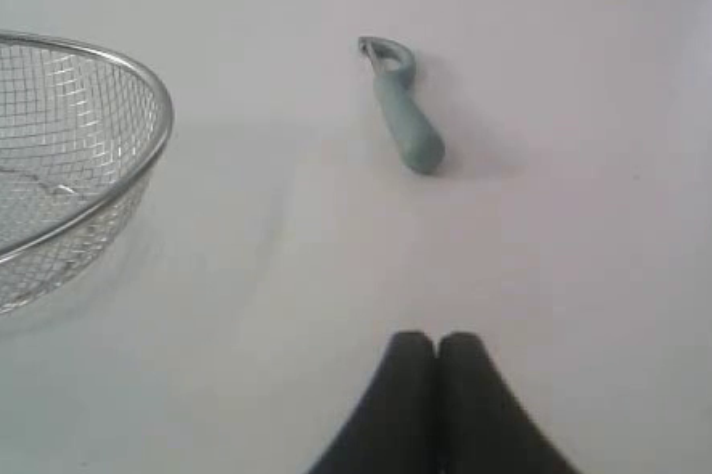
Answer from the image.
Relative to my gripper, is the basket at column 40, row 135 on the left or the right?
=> left
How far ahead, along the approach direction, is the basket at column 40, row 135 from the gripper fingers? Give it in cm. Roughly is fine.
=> 33 cm
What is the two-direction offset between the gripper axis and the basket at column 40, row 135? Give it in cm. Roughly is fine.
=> left 21 cm and down 6 cm
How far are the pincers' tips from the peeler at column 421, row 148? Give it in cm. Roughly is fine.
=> 32 cm
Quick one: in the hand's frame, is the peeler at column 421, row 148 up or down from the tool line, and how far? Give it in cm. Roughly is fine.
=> down 6 cm
